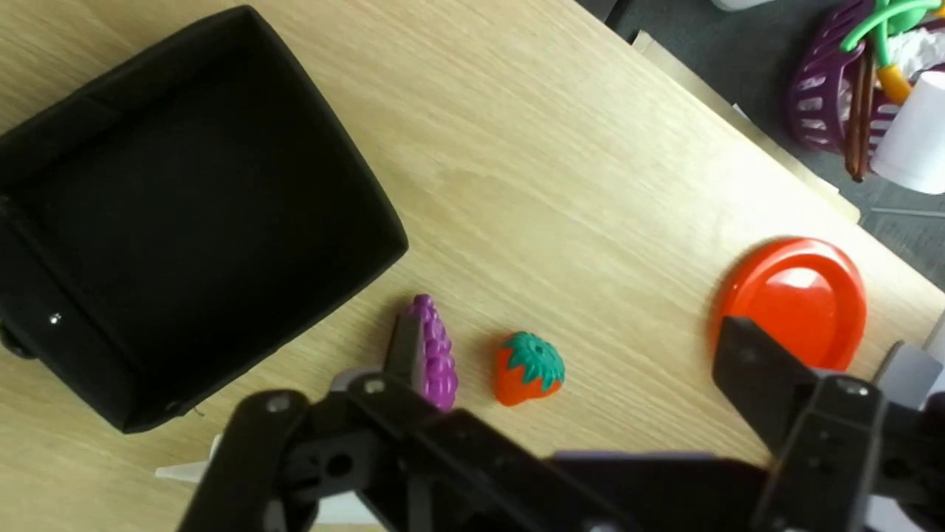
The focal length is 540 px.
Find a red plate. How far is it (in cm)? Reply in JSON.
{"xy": [801, 303], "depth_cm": 42.2}
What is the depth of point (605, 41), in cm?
34.5
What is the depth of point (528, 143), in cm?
34.5
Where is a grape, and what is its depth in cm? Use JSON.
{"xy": [441, 370], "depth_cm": 31.7}
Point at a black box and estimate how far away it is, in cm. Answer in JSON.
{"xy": [170, 207], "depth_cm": 29.6}
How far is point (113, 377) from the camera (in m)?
0.279
